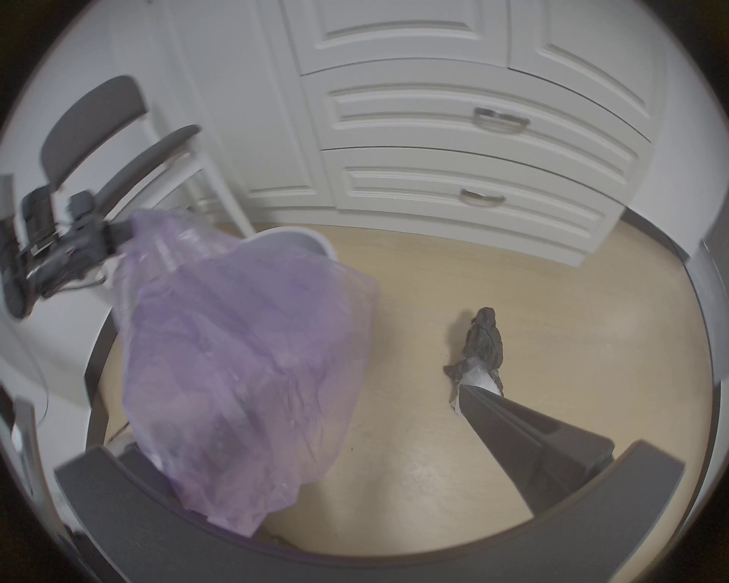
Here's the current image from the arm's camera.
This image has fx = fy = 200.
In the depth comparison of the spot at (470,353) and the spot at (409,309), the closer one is the spot at (470,353).
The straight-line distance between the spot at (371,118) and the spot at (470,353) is forty-nine centimetres.
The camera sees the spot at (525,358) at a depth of thirty-four centimetres.
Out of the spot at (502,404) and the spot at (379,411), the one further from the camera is the spot at (379,411).
